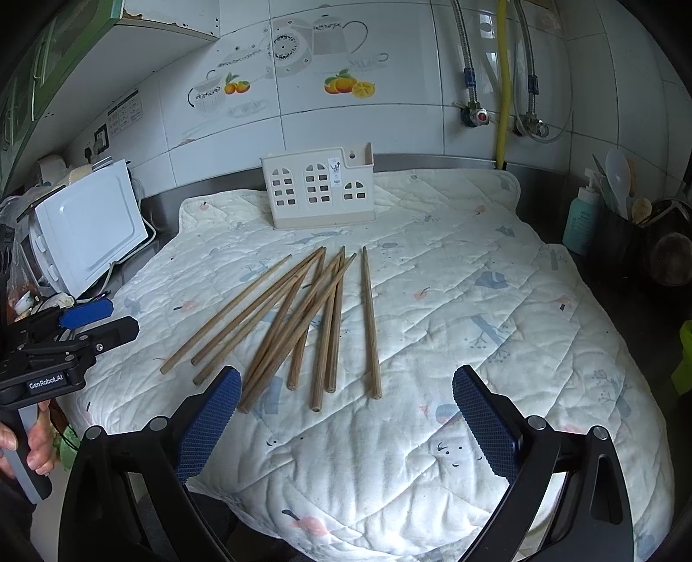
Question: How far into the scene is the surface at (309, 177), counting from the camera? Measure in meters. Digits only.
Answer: 0.418

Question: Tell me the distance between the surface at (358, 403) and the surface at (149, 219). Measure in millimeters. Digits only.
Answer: 795

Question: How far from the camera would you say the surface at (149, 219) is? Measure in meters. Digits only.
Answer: 0.618

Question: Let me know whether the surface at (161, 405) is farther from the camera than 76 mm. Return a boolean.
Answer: true

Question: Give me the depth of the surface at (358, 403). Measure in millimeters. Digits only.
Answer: 188

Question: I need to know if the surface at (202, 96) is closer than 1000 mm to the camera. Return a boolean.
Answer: true

